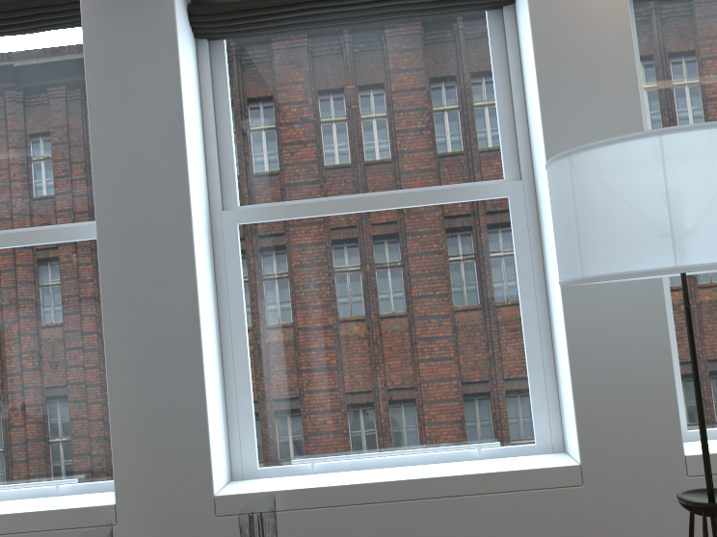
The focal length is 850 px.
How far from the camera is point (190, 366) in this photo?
11.2 ft

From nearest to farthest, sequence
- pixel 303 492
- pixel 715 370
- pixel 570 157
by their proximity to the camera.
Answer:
pixel 570 157 → pixel 303 492 → pixel 715 370

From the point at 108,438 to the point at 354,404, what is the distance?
1.09 metres

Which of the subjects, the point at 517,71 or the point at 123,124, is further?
the point at 517,71

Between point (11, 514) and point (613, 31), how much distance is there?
3.08 metres

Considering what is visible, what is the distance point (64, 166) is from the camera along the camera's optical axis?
3.87m

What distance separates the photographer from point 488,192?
3.71 m

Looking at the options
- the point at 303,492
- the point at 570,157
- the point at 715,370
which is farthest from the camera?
the point at 715,370

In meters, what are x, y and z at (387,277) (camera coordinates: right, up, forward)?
(0.13, -0.04, 3.73)

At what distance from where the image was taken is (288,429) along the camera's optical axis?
3720 mm

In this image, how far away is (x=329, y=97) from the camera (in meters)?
3.82

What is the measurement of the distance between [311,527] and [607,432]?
1.21m

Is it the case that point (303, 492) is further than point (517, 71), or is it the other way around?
point (517, 71)

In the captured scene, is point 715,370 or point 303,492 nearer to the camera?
point 303,492

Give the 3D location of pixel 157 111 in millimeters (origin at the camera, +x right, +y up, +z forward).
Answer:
(-822, 645, 3482)

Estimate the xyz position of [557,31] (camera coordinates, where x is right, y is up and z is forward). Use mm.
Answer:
(798, 953, 3401)

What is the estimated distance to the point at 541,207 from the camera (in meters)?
3.60

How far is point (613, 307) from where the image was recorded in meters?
3.33

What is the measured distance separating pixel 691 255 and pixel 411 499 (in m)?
1.66

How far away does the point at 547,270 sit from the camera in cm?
360

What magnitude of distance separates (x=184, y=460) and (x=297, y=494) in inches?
18.4

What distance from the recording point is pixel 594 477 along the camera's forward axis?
3.31 m

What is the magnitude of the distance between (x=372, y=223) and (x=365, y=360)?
0.60m
